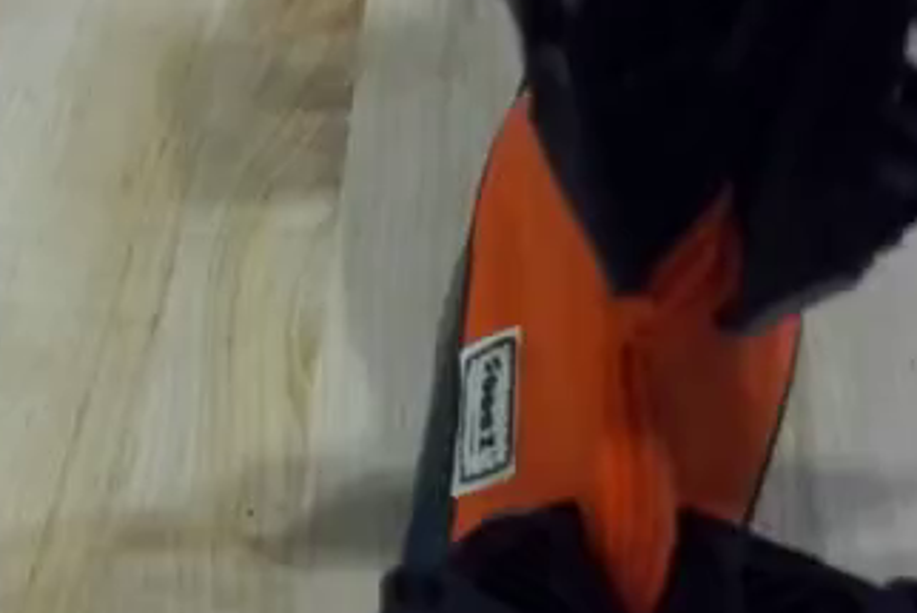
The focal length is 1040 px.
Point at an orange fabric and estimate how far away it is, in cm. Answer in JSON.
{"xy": [647, 392], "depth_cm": 17.9}
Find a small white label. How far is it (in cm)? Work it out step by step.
Position in the image: (491, 357)
Edge pixels: (485, 486), (488, 338)
Apparent size = sqrt((488 - 485)^2 + (486 - 338)^2) = 148 px
True size ≈ 3.4 cm
Depth = focal length * true size / apparent size = 1040 * 3.4 / 148 = 23.9 cm
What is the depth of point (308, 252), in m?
0.305
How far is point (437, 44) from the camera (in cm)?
33.9
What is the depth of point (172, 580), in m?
0.263
